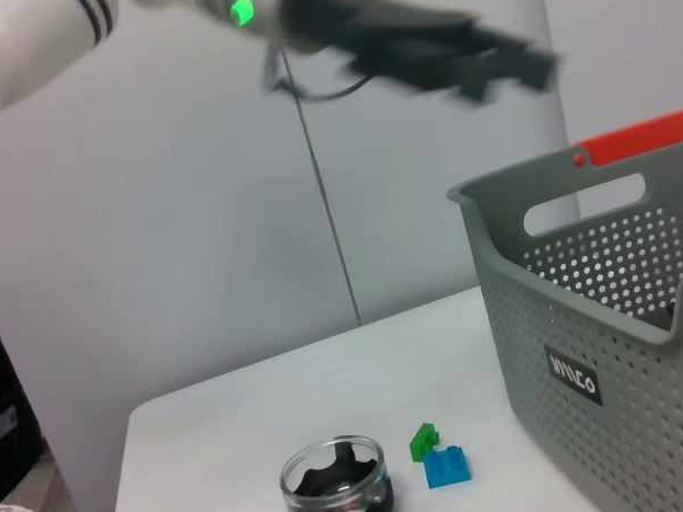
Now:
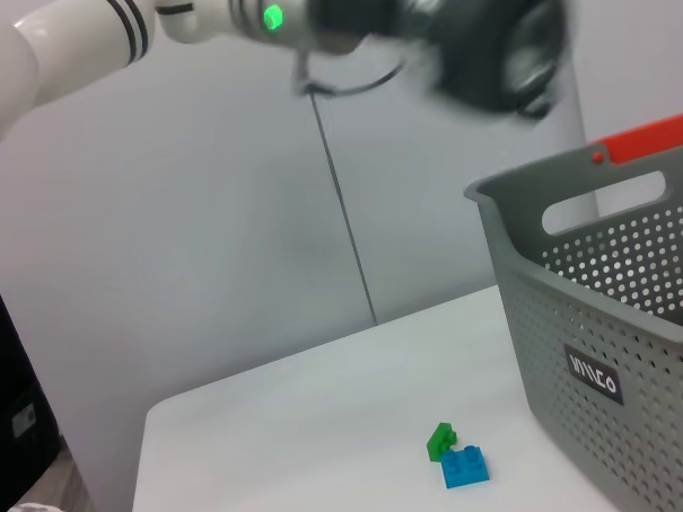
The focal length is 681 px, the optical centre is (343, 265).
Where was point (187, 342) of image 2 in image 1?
[171, 343]
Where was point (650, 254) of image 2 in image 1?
[630, 255]
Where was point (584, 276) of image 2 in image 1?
[565, 278]
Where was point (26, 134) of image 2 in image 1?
[7, 134]
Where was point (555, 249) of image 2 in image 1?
[537, 251]
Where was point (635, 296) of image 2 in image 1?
[615, 296]
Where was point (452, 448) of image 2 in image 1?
[434, 448]
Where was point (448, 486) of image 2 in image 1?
[431, 486]
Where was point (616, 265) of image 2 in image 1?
[597, 266]
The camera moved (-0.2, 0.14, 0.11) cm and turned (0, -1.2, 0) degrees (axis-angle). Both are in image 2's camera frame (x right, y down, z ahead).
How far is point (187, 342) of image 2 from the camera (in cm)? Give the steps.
Same point in image 1: (171, 343)
Lens distortion: small
Corrected for the turn = (171, 343) rotated by (0, 1.2, 0) degrees = (186, 343)
Shift in x = 186 − 187 = -1 px, too small to triangulate
Depth ≈ 81.8 cm
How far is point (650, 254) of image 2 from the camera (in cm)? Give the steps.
Same point in image 1: (630, 255)
Lens distortion: small
Corrected for the turn = (630, 255) rotated by (0, 1.2, 0) degrees = (647, 255)
Shift in x = 647 − 650 = -3 px, too small to triangulate
Depth ≈ 59.0 cm
